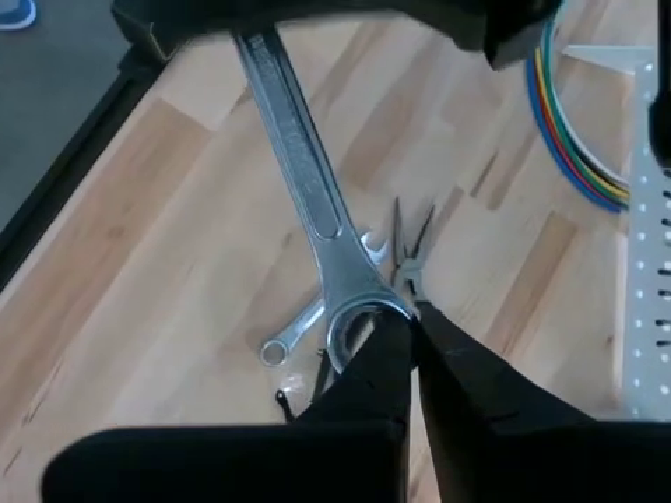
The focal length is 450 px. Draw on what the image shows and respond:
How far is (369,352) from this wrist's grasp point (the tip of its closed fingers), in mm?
31

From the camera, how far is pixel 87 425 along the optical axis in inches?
12.28

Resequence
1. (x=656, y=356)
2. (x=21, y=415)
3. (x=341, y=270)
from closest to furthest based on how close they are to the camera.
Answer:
(x=341, y=270) → (x=21, y=415) → (x=656, y=356)

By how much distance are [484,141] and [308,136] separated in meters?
0.296

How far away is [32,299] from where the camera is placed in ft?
1.014

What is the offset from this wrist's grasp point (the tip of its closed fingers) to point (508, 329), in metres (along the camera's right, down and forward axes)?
(0.125, 0.046, 0.259)

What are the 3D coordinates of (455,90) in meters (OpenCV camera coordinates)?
(0.099, -0.134, 0.367)

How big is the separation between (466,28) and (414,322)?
0.071 metres

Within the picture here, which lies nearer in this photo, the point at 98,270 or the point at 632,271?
the point at 98,270

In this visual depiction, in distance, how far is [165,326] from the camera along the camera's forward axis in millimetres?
322

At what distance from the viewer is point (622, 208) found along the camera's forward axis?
1.272 ft

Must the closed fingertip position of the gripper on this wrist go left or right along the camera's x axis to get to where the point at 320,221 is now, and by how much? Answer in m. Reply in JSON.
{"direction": "left", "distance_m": 0.023}

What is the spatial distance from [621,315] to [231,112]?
1.222 feet

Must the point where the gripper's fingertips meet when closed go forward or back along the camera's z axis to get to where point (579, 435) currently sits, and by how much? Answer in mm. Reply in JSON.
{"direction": "back", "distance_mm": 73}

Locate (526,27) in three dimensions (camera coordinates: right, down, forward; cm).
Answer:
(4.9, -5.7, 11.1)

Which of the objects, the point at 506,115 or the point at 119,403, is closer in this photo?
the point at 119,403

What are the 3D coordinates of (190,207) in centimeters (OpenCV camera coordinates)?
(-10.2, -3.1, 32.8)

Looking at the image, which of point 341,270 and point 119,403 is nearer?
point 341,270

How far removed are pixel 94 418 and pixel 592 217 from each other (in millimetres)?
421

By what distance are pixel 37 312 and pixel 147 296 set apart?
0.068 metres

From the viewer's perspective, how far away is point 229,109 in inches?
13.20

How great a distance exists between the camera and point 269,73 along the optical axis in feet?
0.371

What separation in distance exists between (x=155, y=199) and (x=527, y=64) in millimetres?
320

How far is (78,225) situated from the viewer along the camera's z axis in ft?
1.035

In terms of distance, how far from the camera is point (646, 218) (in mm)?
368

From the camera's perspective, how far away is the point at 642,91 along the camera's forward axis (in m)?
0.399

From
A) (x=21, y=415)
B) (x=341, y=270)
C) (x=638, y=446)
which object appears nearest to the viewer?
(x=638, y=446)
